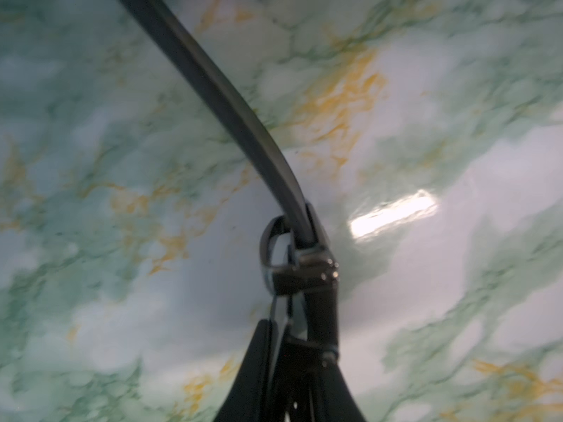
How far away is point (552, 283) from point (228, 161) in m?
0.136

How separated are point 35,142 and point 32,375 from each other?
0.100 m

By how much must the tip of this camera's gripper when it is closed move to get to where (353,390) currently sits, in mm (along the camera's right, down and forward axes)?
(32, 33, 16)

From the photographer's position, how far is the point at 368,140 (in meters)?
0.080

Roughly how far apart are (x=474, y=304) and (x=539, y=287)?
26mm

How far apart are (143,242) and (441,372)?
0.456 feet

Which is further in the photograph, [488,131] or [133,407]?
[133,407]

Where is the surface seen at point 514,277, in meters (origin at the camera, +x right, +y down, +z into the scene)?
(0.094, 0.025, 0.095)

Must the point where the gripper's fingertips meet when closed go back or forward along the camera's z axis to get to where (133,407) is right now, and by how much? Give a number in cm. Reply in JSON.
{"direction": "forward", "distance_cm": 2.0}

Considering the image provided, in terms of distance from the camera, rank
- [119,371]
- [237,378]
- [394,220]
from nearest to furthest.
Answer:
[237,378], [394,220], [119,371]

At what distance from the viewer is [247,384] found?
0.066m

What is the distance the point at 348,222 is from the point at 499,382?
0.106m

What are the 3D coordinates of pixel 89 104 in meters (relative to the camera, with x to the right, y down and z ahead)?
(-0.063, -0.033, 0.077)

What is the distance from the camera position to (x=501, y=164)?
8.2 cm

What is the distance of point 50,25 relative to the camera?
0.070 metres

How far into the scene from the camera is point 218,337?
0.345ft

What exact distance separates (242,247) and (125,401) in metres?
0.095

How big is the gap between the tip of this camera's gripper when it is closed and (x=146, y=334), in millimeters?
60

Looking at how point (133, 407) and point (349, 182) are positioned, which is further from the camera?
point (133, 407)

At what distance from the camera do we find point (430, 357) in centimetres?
10.8

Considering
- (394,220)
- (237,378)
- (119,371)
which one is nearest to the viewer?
(237,378)

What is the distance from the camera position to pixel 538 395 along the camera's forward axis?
11.4cm

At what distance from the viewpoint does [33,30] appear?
0.232 ft

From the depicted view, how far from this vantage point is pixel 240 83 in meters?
0.075

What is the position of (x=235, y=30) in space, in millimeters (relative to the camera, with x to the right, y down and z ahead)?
(-14, -52, 70)

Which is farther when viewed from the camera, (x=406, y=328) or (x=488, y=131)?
(x=406, y=328)

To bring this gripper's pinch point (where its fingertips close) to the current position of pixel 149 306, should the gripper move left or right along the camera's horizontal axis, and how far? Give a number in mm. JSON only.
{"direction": "left", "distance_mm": 56}
